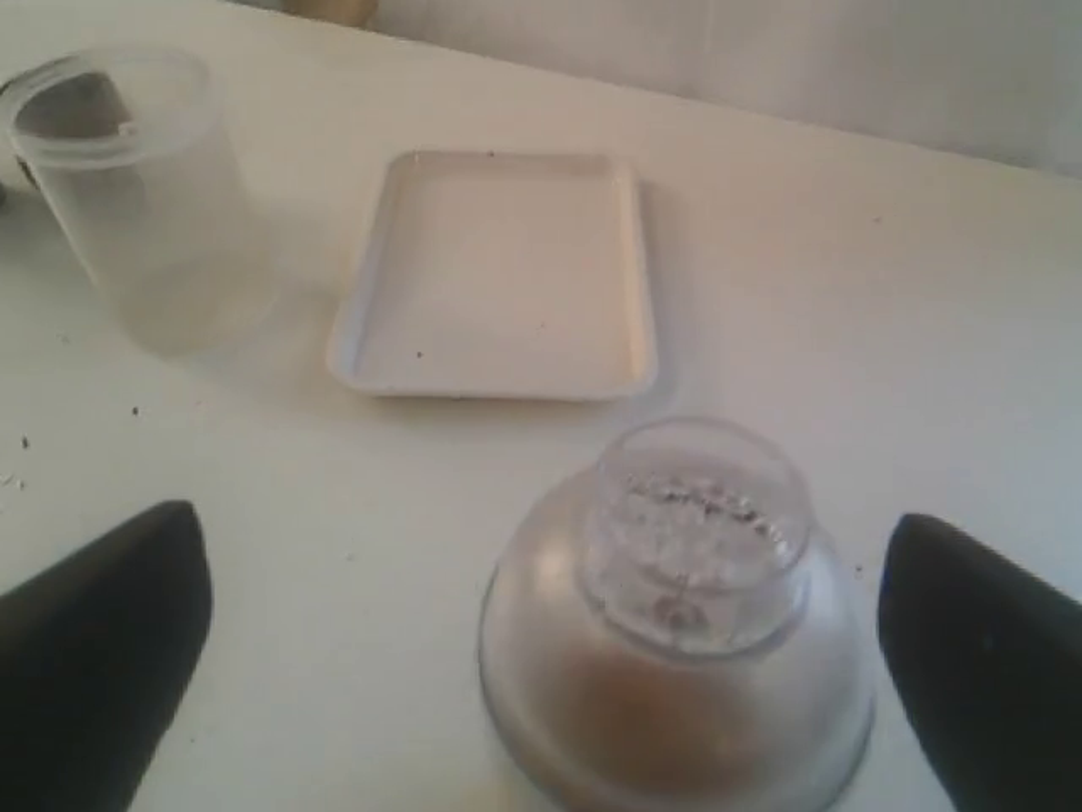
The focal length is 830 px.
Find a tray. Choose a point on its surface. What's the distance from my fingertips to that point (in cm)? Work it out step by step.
Where the fingertips would meet: at (549, 605), depth ≈ 12.0 cm
Tray: at (501, 286), depth ≈ 51.8 cm
Ahead = object depth − fingertip depth = 51.8 − 12.0 = 39.8 cm
Right of the fingertips ≈ -2.5 cm
Down from the fingertips ≈ -8.6 cm
Distance = √(ahead² + right² + down²) = √(39.8² + (-2.5)² + (-8.6)²) = 40.8 cm
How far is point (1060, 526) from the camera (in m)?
0.39
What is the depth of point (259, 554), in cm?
38.4
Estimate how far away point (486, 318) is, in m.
0.50
